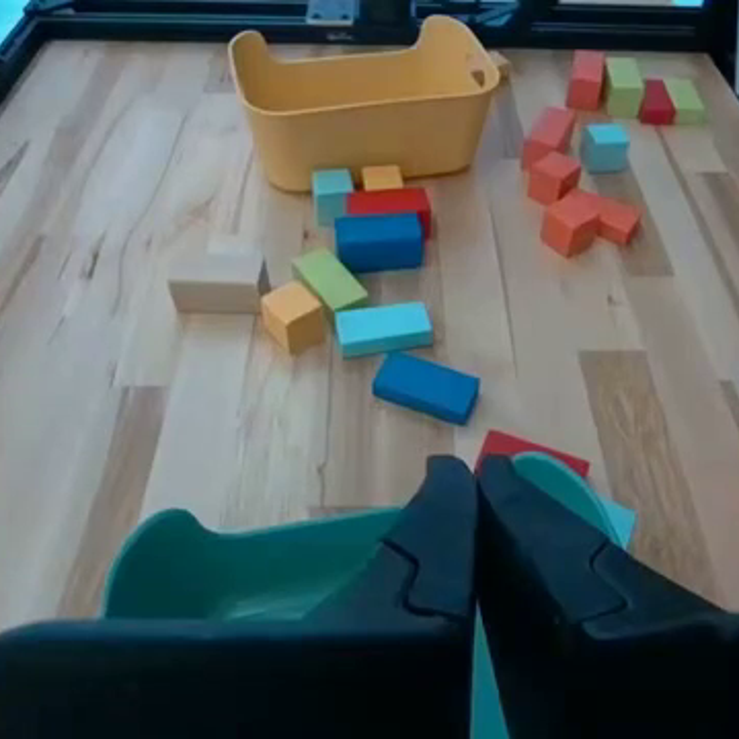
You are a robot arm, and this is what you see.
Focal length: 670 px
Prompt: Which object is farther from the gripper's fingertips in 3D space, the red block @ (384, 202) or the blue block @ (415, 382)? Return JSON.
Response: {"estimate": "red block"}

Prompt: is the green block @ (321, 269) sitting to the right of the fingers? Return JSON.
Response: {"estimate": false}

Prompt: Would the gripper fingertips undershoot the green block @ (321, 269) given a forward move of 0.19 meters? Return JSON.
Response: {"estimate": true}

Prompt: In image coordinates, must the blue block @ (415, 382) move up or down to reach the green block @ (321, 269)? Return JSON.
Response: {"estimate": "up"}

